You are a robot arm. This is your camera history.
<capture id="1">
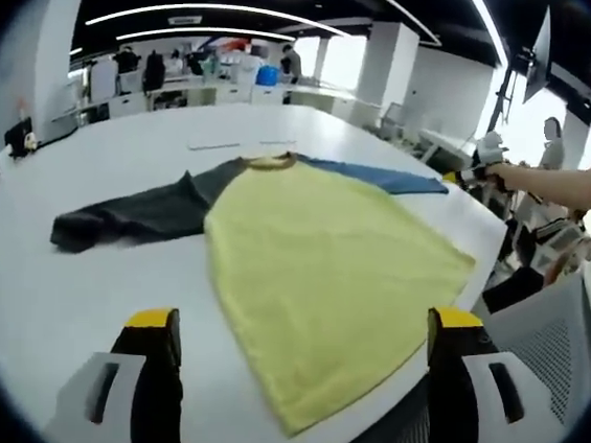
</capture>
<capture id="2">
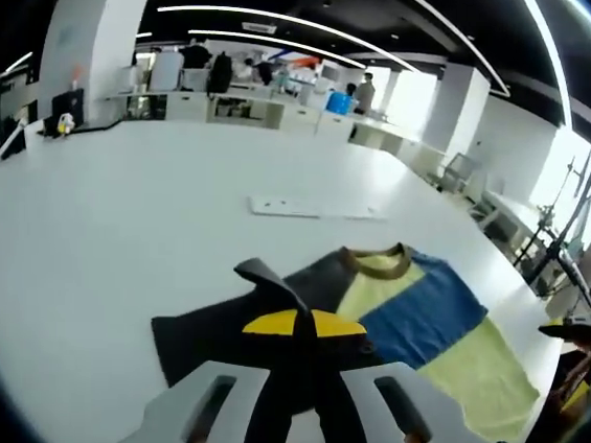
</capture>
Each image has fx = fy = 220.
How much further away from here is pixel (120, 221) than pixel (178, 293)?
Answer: 5 centimetres
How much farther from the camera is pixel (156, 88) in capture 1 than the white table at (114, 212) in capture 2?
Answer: 132 centimetres
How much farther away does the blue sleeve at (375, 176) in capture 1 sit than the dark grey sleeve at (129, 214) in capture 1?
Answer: 24 centimetres
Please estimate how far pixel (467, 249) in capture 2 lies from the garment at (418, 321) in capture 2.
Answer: 35 centimetres
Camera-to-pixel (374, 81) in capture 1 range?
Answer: 344 centimetres
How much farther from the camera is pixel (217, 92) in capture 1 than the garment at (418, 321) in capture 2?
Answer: 171 centimetres
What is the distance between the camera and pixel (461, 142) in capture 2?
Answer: 325 centimetres
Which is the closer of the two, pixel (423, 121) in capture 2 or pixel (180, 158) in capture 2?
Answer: pixel (180, 158) in capture 2
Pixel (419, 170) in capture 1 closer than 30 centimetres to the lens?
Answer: nope
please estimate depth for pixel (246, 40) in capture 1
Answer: 466 centimetres
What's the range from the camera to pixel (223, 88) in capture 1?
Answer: 195 centimetres
